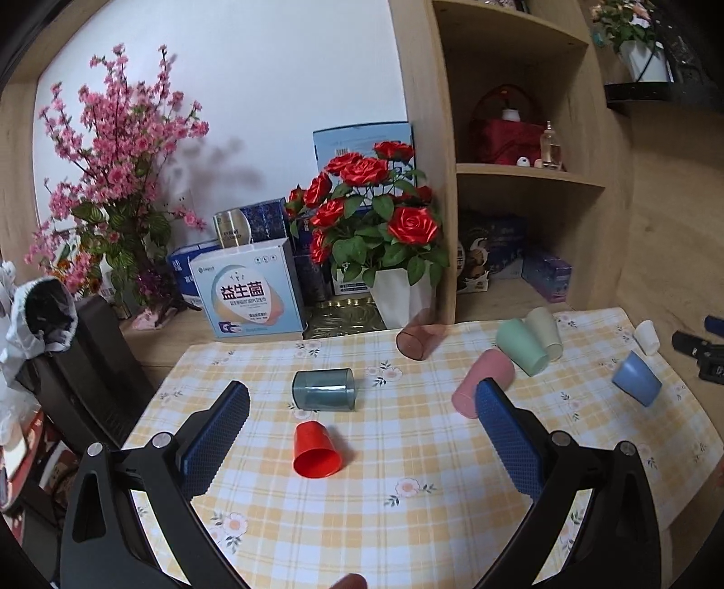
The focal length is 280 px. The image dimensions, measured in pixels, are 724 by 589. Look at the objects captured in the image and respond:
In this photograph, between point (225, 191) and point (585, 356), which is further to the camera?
point (225, 191)

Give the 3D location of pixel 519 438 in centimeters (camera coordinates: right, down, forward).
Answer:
(5.1, 4.4, 7.1)

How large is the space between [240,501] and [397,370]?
0.360 meters

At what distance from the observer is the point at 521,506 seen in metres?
0.237

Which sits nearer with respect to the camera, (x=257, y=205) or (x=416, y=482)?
(x=416, y=482)

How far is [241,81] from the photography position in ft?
2.065

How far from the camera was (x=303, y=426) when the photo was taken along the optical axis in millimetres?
362

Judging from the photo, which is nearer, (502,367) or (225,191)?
(502,367)

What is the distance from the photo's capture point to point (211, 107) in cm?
66.6

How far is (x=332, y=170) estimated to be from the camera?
46.8cm

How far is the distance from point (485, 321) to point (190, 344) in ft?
2.675

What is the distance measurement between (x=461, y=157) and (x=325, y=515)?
90.3 cm

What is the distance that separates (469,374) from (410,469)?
6.87 inches

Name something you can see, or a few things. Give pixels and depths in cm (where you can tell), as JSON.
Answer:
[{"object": "grey-blue clear cup", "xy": [322, 389]}, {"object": "checked tablecloth", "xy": [407, 520], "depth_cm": 25.9}, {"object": "blue cup", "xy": [636, 384]}, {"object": "small white cup", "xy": [648, 338]}, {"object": "beige cup", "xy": [545, 330], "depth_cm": 45.9}, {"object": "black chair", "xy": [91, 362]}]

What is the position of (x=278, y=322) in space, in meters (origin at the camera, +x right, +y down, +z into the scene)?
(-0.212, 0.056, 0.704)

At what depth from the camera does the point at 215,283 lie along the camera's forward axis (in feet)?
2.129

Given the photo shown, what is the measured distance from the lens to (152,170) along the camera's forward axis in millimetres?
718

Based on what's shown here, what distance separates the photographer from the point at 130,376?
0.599 metres
